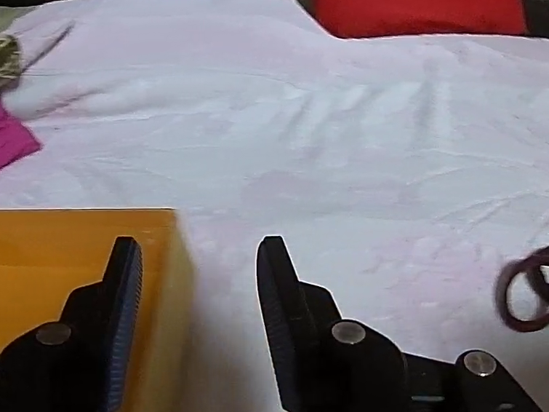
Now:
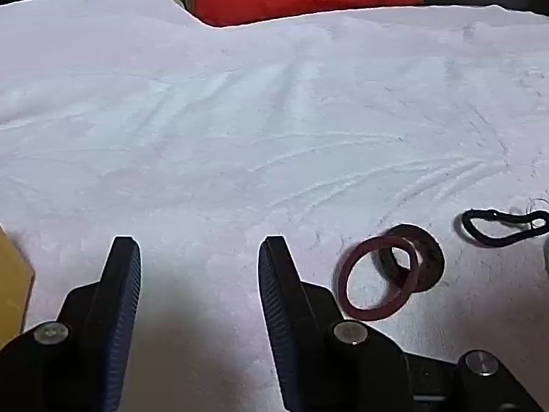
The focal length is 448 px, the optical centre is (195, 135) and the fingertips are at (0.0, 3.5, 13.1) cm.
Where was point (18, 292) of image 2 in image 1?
[187, 289]
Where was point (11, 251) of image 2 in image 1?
[182, 246]
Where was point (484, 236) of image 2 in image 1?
out of view
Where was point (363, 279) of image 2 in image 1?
[519, 294]
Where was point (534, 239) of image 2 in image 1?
out of view
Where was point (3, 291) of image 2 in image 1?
[181, 286]
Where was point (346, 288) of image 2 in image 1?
[507, 301]
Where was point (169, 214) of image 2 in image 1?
[335, 220]
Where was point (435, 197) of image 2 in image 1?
out of view
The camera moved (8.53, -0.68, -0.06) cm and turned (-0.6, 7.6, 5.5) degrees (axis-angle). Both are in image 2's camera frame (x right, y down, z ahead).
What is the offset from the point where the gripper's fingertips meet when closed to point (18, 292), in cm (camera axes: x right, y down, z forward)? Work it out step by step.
Same point in image 1: (187, 289)
Lens distortion: too large to triangulate
Estimated depth ≈ 26.8 cm
Right of the camera ≈ -11.7 cm
Down from the camera ≈ 10.4 cm
From the fingertips = (right, down, depth) - fingertips = (-11.7, 10.4, 26.8) - (0.0, 3.5, 13.1) = (-11.7, 6.9, 13.7) cm
Between the fingers? no
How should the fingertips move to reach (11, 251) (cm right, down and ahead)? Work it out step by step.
Same point in image 1: (182, 246)
Lens distortion: too large to triangulate
Estimated depth ≈ 27.1 cm
Right of the camera ≈ -12.2 cm
Down from the camera ≈ 7.7 cm
From the fingertips = (right, down, depth) - fingertips = (-12.2, 7.7, 27.1) - (0.0, 3.5, 13.1) = (-12.2, 4.2, 14.0) cm
Between the fingers? no
